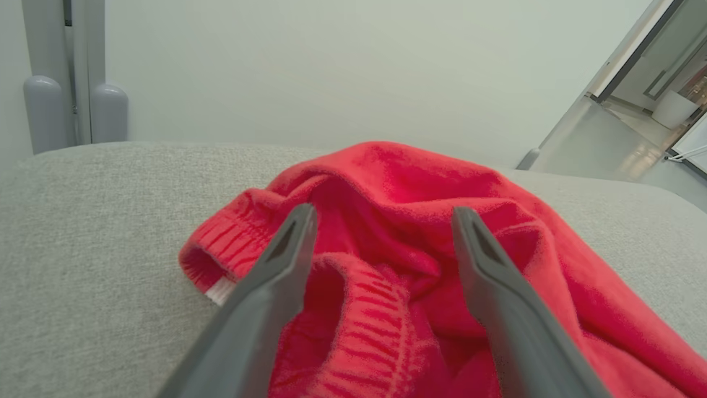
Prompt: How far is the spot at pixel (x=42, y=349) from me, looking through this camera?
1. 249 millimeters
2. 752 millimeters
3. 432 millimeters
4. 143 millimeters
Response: 4.

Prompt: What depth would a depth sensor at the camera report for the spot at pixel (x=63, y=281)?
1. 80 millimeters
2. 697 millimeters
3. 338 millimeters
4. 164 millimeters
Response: 4.

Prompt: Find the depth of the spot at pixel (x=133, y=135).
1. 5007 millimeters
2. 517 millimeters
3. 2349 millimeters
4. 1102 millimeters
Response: 2.

